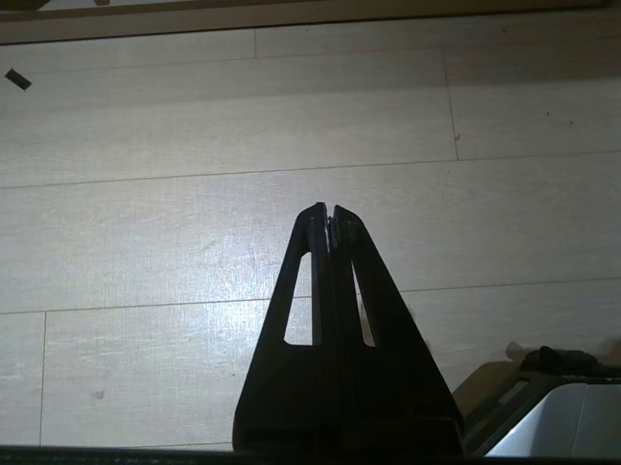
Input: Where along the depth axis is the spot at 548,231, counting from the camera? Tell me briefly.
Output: Estimated at 64.7 centimetres.
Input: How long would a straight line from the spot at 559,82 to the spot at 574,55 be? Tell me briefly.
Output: 5.5 centimetres or so.
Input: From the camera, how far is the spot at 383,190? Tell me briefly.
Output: Its depth is about 65.1 centimetres.
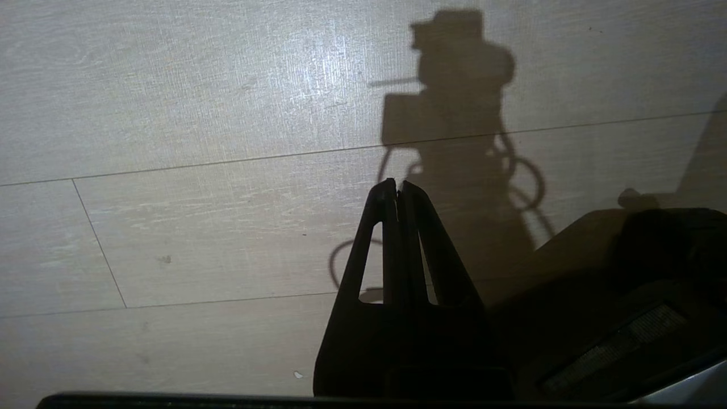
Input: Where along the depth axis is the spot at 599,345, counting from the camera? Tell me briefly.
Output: Estimated at 29.5 centimetres.
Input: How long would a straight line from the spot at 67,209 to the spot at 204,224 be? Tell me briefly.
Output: 18.1 centimetres or so.
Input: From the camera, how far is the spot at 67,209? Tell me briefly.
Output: Its depth is about 47.4 centimetres.
